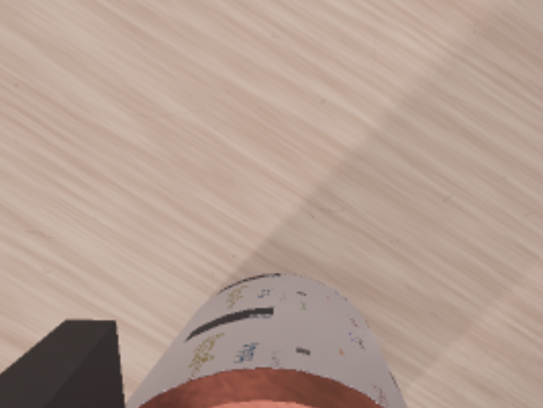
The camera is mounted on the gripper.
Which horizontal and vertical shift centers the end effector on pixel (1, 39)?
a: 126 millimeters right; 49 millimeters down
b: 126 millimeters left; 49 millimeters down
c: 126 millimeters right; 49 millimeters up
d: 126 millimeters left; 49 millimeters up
d
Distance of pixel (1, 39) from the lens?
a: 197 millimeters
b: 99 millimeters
a
